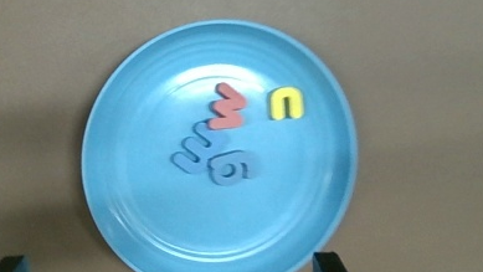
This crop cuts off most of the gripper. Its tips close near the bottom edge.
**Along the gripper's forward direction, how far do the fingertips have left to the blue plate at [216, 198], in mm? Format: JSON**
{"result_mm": 191}

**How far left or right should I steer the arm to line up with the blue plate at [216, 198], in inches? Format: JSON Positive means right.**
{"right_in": 0.9}

